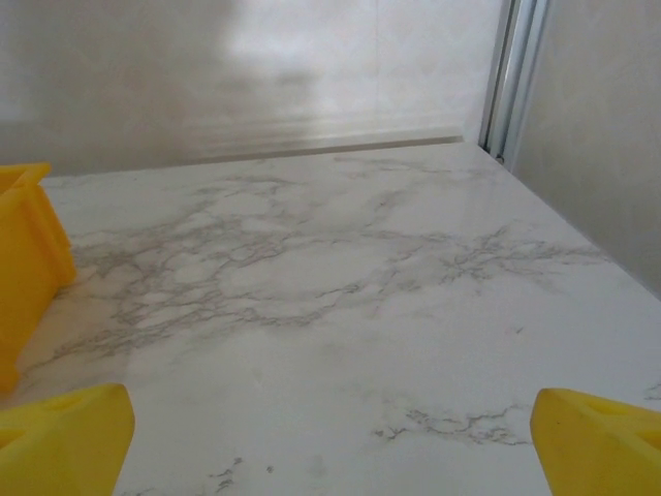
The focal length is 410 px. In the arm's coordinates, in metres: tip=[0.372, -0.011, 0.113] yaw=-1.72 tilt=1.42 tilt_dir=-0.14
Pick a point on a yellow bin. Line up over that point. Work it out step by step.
Yellow bin: at (35, 253)
Going straight down, the gripper lands: below the image
Gap right in the image ≈ -0.191 m
Gap up in the image ≈ 0.151 m
Image right, in the arm's axes = (cos(yaw), sin(yaw)) = (cos(-1.72), sin(-1.72)) = (-0.149, -0.989)
Image up, in the arm's axes = (-sin(yaw), cos(yaw)) = (0.989, -0.149)
Move = gap right * image right + gap up * image up = -0.191 * (-0.149, -0.989) + 0.151 * (0.989, -0.149) = (0.178, 0.166) m
Target = tip + move = (0.372, -0.011) + (0.178, 0.166) = (0.550, 0.155) m
Distance to move = sqrt(0.178^2 + 0.166^2) = 0.243 m
Lined up before moving (within 0.02 m)? 0.243 >= 0.02, so no
